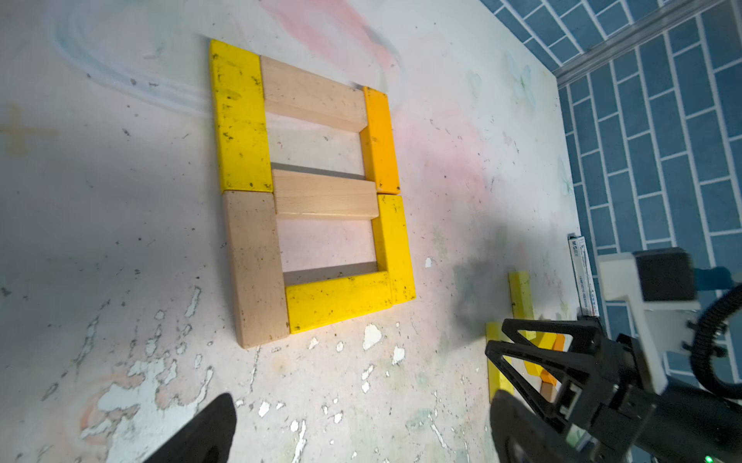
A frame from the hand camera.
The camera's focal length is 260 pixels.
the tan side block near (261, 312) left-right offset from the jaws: 6.2cm left.
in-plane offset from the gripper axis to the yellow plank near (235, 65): 8.2cm left, 11.1cm up.
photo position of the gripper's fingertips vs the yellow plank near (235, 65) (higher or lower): Lower.
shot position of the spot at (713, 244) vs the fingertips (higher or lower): Higher.
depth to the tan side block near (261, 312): 15.9cm.
